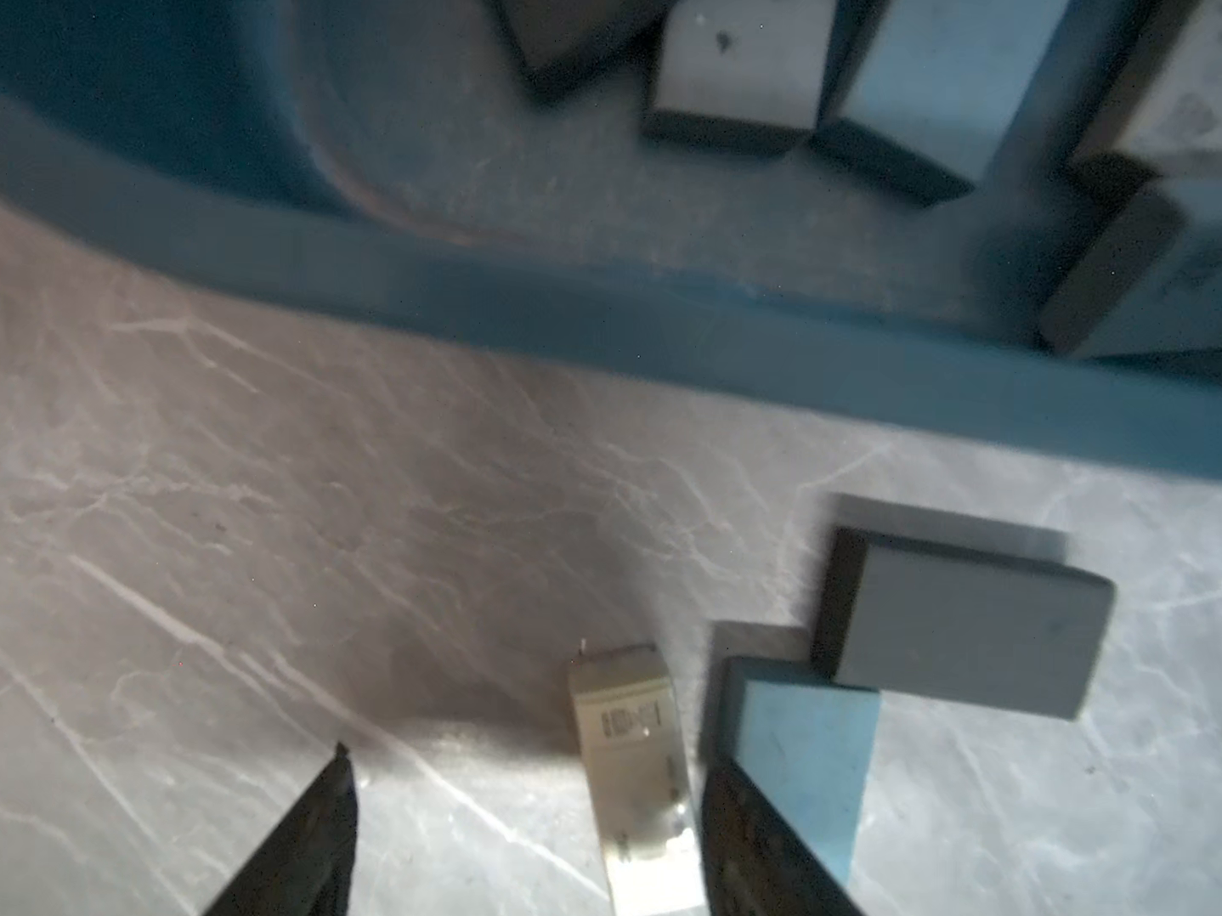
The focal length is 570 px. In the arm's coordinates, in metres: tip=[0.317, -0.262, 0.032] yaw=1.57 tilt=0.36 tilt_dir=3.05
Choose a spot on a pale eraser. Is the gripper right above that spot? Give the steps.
Pale eraser: at (637, 777)
Going straight down, the gripper lands at: (531, 733)
Offset right in the picture ≈ 0.018 m
Offset up in the picture ≈ -0.001 m
Picture right, in the arm's axes = (cos(yaw), sin(yaw)) = (cos(1.57), sin(1.57)) = (0.001, 1.000)
Picture up, in the arm's axes = (-sin(yaw), cos(yaw)) = (-1.000, 0.001)
Move = offset right × picture right + offset up × picture up = 0.018 × (0.001, 1.000) + (-0.001) × (-1.000, 0.001) = (0.001, 0.018) m
New position = tip + move = (0.317, -0.262) + (0.001, 0.018) = (0.318, -0.244) m
Length of the move = √(0.001² + 0.018²) = 0.018 m
Lined up (within 0.02 m)? 0.018 < 0.02, so yes
